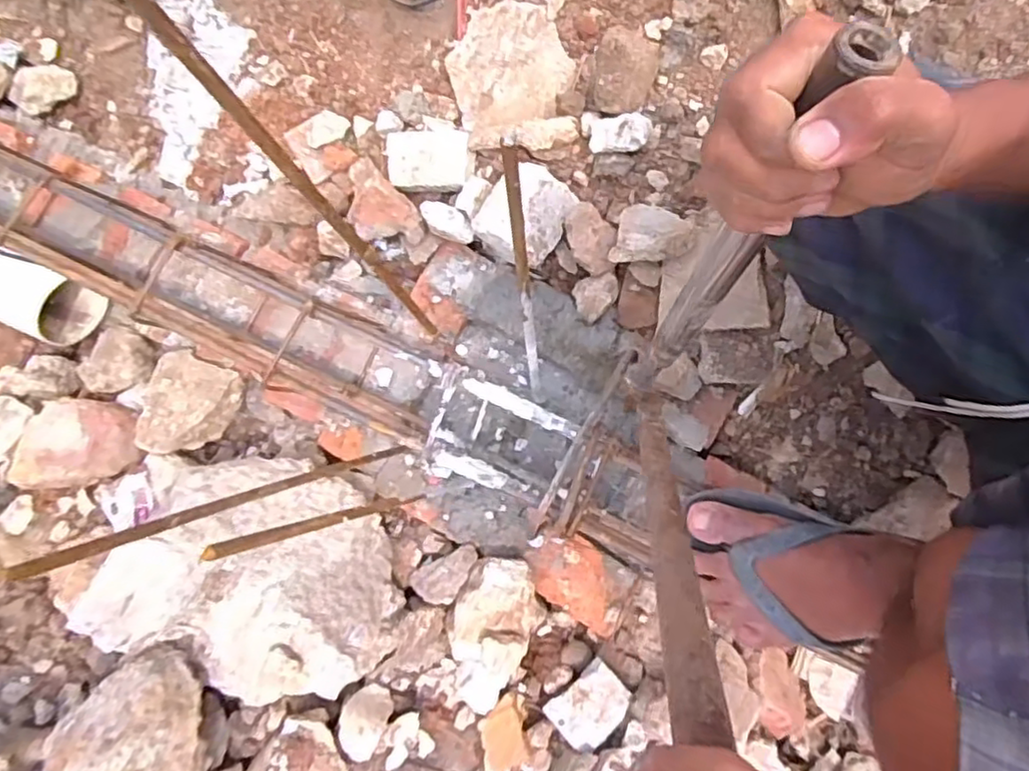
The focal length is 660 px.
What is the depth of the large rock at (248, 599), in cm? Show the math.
Endpoints: (54, 599), (400, 599)
Physical size ≈ 34.0 cm
Size in pixels = 400 - 54 = 346 px
Depth = focal length · physical size / size in pixels = 660 · 34.0 / 346 = 64.9 cm
